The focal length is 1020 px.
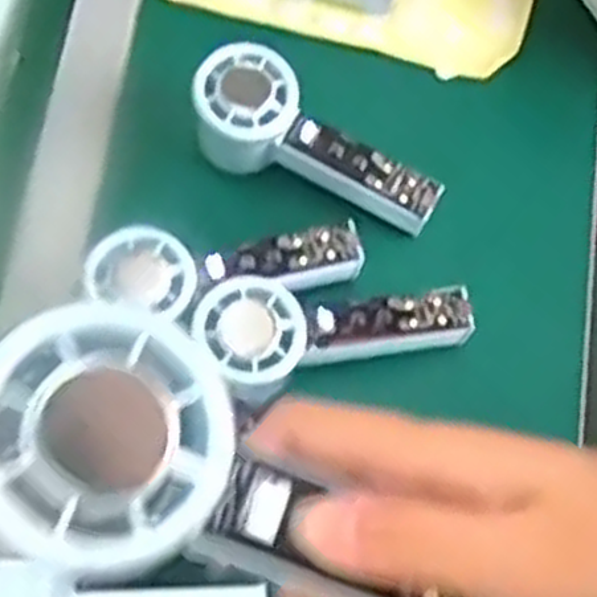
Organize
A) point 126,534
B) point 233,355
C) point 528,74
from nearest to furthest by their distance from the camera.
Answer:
point 126,534 < point 233,355 < point 528,74

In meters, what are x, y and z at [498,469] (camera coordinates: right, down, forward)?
(0.048, 0.041, 0.247)

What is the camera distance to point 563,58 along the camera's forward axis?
2.023ft

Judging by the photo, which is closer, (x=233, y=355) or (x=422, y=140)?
(x=233, y=355)

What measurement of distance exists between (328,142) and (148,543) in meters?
0.38

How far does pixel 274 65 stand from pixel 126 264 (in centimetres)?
13.8

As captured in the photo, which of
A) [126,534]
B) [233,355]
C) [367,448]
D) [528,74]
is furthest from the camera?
[528,74]

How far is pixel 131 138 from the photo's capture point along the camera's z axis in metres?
0.63

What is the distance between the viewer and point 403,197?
566 millimetres

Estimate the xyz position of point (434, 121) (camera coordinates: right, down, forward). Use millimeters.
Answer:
(84, -109, 628)

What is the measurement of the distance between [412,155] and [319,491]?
0.42 meters

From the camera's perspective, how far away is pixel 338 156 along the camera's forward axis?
56.9 cm

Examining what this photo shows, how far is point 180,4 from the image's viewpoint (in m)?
0.64

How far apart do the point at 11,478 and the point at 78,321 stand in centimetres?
3.7

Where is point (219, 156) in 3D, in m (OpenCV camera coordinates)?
(-0.046, -0.082, 0.593)

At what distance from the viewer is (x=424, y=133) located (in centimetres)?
63.2

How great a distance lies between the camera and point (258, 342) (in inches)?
20.27

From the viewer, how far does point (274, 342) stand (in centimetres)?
51.6

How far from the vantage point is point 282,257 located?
0.55m

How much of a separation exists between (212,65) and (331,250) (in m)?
0.12

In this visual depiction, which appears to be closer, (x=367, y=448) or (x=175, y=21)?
(x=367, y=448)

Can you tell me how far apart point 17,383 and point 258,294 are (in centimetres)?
30.5

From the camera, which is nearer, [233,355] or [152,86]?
[233,355]
